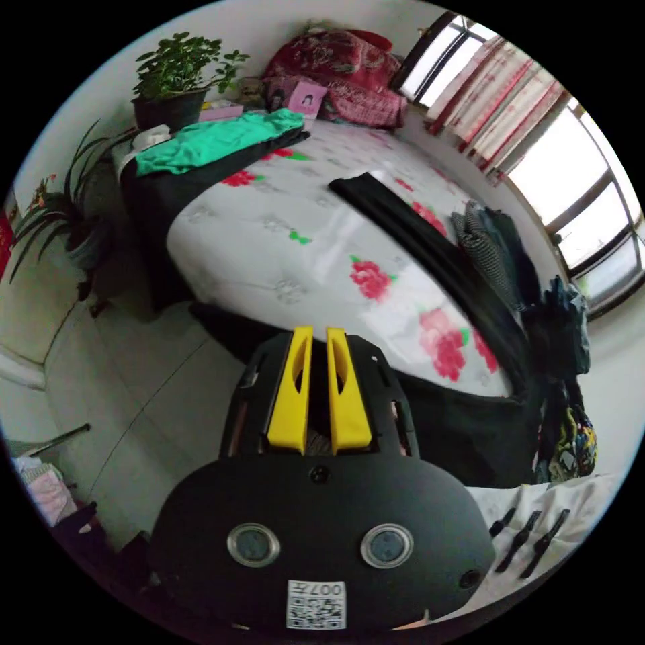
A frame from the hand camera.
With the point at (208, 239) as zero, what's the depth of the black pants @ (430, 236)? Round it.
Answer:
About 18cm
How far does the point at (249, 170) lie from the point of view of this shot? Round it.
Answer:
About 30cm
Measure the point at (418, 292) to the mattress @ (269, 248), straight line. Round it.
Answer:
About 26cm
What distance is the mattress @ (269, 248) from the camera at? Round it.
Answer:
About 24cm
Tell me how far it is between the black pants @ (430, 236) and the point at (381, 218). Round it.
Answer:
About 15cm
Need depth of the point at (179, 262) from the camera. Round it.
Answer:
About 22cm
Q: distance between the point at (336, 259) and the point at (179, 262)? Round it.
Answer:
About 24cm
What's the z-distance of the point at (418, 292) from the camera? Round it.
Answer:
About 31cm
